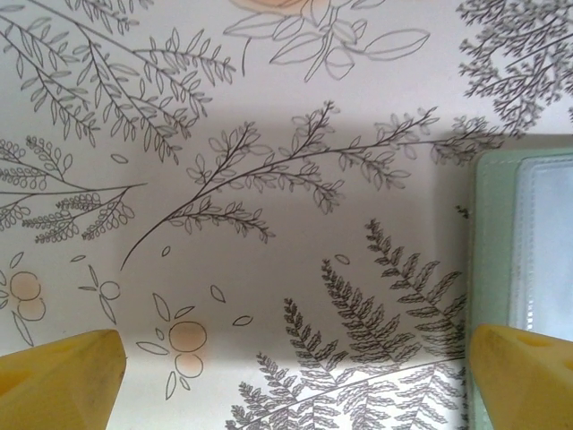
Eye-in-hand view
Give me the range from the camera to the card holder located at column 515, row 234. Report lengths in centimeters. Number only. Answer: 11.1
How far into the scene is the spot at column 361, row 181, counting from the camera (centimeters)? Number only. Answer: 11.3
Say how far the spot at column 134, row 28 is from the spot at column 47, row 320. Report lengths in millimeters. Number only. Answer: 102
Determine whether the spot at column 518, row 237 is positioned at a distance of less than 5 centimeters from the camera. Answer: nope
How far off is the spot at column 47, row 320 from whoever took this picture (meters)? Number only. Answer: 0.118
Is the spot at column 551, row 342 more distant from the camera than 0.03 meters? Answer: yep
